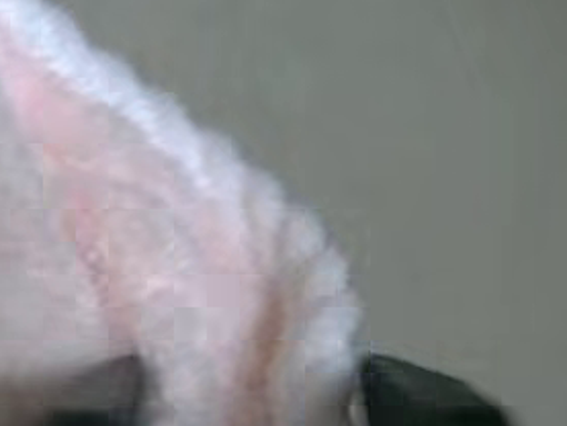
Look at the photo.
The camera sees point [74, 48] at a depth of 12.9 centimeters.
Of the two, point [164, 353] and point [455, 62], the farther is point [455, 62].
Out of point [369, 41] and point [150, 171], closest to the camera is point [150, 171].
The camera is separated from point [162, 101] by 13.2 centimeters.
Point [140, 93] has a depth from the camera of 13.0 centimeters.
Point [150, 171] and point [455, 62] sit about 6.2 centimeters from each other.
